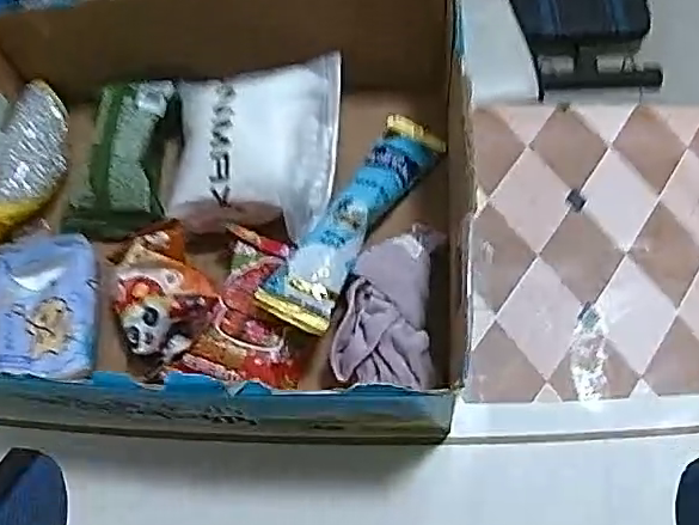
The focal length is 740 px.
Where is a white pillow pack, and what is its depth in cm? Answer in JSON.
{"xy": [262, 140], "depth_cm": 44.2}
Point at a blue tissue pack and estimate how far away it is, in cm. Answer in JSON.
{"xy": [47, 319], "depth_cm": 43.1}
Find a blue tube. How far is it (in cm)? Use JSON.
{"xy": [357, 224], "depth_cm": 43.0}
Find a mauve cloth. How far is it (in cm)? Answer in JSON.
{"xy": [387, 325], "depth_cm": 39.4}
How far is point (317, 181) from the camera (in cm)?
45.1
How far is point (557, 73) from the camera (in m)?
1.388
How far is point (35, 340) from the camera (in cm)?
42.5
